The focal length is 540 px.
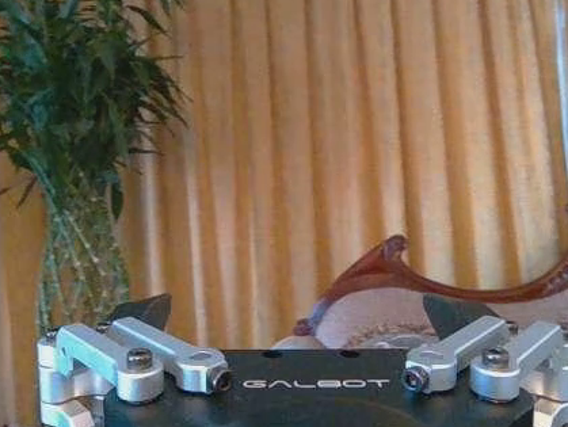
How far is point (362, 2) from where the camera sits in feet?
7.206

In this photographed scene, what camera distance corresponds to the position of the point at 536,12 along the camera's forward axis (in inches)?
81.96

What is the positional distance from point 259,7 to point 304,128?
0.566 m

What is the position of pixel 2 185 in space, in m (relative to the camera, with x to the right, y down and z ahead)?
(-1.279, -0.129, 2.371)

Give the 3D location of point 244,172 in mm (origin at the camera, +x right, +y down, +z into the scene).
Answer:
(-171, -179, 2306)

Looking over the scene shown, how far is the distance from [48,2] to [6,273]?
137.5cm

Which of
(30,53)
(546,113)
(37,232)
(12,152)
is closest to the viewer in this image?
(30,53)

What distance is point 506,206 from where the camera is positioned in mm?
2146

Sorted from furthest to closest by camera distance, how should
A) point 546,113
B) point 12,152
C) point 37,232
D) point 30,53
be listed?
point 37,232, point 546,113, point 12,152, point 30,53

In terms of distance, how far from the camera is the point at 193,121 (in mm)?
2319

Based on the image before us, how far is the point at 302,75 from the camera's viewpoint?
2.248 m

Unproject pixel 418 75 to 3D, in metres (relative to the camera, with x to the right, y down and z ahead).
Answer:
(0.551, -0.570, 2.168)

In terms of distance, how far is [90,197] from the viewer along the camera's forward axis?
5.653ft

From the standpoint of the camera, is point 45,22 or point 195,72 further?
point 195,72

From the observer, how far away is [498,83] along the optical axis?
2122mm

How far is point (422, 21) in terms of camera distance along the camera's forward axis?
2.158m

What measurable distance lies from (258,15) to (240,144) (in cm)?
56.7

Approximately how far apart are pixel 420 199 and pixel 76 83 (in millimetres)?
1381

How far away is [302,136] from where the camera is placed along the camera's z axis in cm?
225.9

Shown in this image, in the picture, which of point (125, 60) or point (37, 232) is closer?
point (125, 60)

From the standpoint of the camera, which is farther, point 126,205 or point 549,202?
point 126,205

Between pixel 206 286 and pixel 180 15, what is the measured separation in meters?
1.208

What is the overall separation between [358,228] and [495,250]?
0.553 meters
